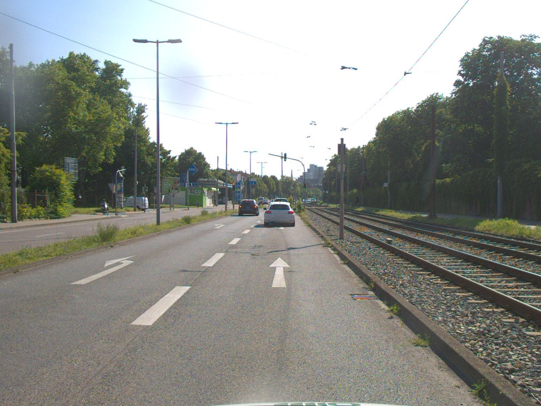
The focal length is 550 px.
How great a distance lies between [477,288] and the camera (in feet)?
29.4

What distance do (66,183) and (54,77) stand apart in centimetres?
3325

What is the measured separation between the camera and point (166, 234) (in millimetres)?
22936

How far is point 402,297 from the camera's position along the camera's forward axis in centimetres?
807

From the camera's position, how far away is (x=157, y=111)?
2641cm

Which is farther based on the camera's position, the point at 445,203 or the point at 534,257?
the point at 445,203

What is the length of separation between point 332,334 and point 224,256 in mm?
8701

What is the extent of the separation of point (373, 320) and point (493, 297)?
2184 mm

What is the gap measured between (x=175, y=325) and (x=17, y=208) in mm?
32406

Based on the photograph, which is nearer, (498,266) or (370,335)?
(370,335)

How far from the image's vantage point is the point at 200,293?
29.9 ft

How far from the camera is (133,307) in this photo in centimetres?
773

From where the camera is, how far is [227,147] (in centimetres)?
5469

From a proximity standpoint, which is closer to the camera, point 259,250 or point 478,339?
point 478,339

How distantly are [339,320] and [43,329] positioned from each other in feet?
11.9

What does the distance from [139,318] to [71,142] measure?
6811 cm

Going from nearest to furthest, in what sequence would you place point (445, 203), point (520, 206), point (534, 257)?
1. point (534, 257)
2. point (520, 206)
3. point (445, 203)

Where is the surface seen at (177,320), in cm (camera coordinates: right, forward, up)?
(-121, 711, -145)

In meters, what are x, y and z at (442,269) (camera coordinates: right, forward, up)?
(3.50, 11.03, -1.28)

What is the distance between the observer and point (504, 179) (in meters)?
34.9

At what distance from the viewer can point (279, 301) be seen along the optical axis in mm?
8405

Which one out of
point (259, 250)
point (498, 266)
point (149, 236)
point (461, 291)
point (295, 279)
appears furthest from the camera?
point (149, 236)

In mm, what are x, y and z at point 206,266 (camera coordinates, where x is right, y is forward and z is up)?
(-1456, 12559, -1393)
